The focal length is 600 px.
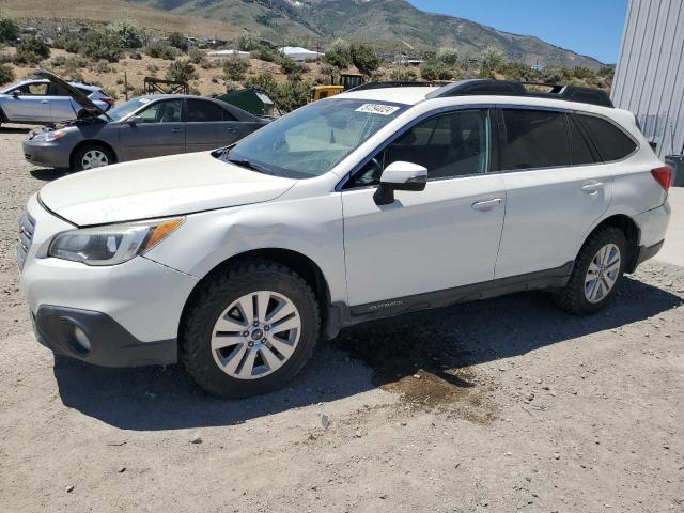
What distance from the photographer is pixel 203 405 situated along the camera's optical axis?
335 centimetres

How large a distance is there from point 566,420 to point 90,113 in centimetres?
902

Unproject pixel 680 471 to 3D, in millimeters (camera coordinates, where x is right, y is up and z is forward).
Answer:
(1706, -1086, 3037)

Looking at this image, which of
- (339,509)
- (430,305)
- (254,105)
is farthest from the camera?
(254,105)

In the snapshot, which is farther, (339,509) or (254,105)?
(254,105)

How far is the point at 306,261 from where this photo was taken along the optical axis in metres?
3.44

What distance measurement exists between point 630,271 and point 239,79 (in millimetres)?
32886

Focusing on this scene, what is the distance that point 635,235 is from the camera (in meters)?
4.93

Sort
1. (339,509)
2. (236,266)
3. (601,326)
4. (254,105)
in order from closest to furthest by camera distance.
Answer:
(339,509)
(236,266)
(601,326)
(254,105)

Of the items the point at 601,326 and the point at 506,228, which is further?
the point at 601,326

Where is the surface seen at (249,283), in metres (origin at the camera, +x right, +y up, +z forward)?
(-0.49, -0.14, 3.19)

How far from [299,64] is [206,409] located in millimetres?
41314

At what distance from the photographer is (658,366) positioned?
4215 mm

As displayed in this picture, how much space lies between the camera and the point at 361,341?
4258 millimetres

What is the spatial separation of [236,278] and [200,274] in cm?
20

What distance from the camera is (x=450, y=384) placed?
377 cm

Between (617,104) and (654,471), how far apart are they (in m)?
11.5

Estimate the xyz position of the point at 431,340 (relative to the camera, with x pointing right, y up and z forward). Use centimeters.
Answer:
(64, -61, 434)

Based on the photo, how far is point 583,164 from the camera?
452 centimetres

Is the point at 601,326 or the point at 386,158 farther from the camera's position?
the point at 601,326

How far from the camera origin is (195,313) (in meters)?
3.12

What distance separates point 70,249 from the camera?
9.98 ft

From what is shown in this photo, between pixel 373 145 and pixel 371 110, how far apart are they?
494 millimetres
